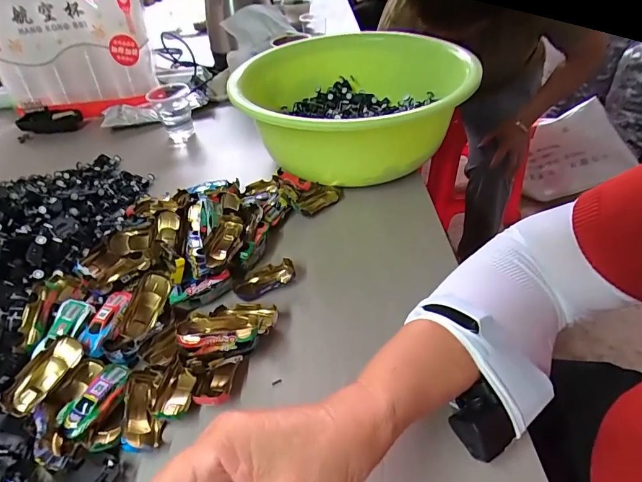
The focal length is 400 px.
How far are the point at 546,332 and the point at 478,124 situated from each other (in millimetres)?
922

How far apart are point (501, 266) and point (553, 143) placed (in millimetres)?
1444

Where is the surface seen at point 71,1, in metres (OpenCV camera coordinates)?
(-0.423, -0.406, 0.679)

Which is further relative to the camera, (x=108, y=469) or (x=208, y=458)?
(x=108, y=469)

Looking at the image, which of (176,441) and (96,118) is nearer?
(176,441)

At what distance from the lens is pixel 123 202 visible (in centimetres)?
53.8

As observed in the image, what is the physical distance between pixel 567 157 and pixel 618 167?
0.644ft

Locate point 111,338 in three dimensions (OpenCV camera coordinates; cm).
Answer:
(-18.4, 8.6, 35.3)

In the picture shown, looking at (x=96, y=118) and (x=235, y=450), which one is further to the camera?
(x=96, y=118)

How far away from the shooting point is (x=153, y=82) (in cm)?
80.6

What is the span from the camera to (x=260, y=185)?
544 mm

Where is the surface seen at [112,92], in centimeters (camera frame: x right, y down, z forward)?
(-41.3, -29.4, 79.2)

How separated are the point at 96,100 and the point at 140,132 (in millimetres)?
173

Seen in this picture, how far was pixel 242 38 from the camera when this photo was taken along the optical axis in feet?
2.385

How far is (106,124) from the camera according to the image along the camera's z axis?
27.98 inches

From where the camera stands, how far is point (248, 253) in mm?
414

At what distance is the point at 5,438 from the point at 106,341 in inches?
3.61

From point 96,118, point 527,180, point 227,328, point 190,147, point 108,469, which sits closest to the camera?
point 108,469

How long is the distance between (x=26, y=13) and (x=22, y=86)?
136 mm

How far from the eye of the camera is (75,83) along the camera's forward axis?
0.768 meters

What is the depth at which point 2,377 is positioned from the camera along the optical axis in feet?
1.132

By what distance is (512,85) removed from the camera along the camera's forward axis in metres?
1.067

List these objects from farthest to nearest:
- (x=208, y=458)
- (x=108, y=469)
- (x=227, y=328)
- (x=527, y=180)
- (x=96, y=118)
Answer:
(x=527, y=180) > (x=96, y=118) > (x=227, y=328) > (x=108, y=469) > (x=208, y=458)
